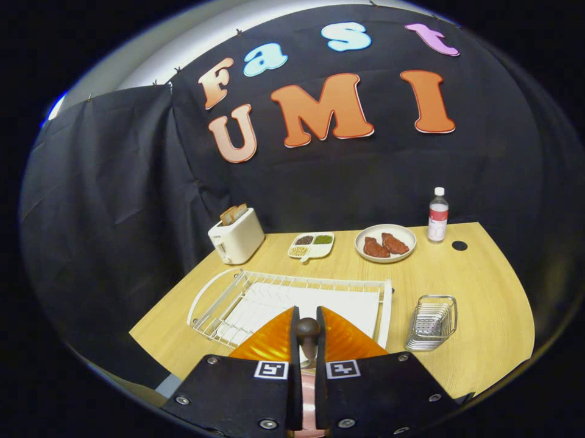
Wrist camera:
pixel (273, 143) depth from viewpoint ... 749 millimeters
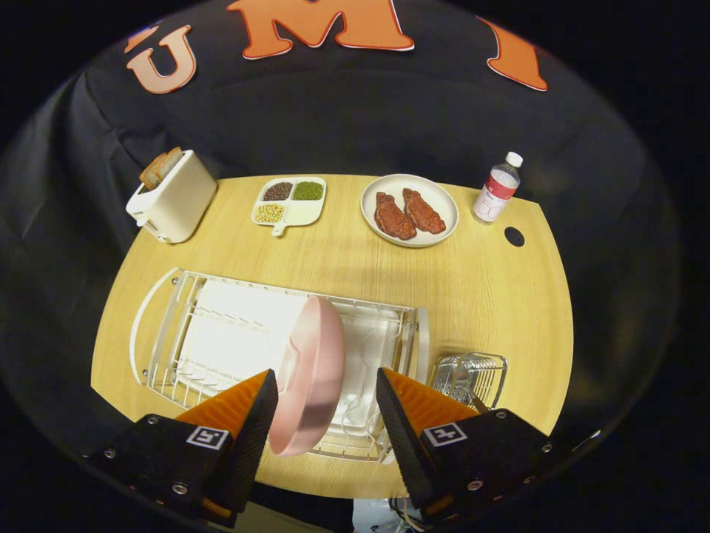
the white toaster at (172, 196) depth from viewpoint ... 363 millimeters
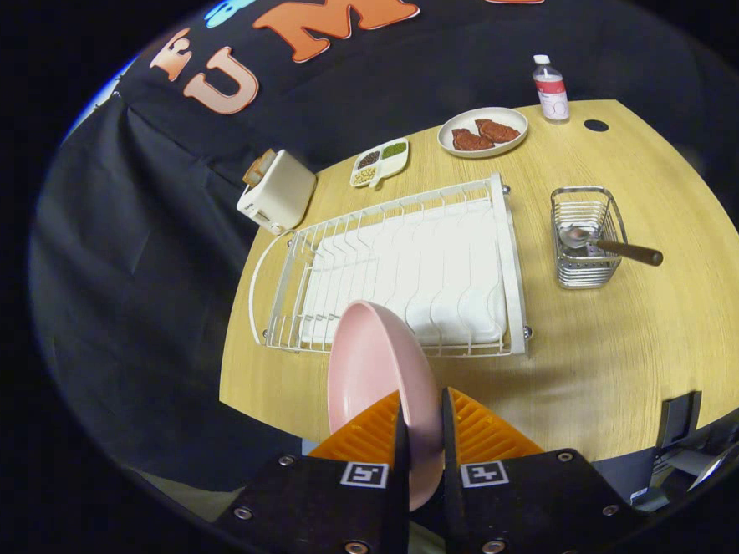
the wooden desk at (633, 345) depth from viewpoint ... 178 millimeters
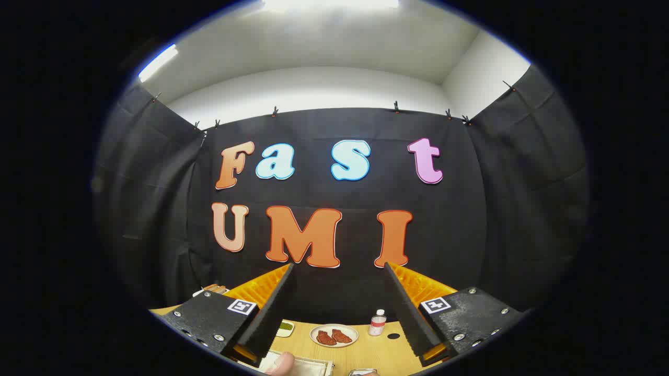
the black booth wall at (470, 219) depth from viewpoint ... 633 millimeters
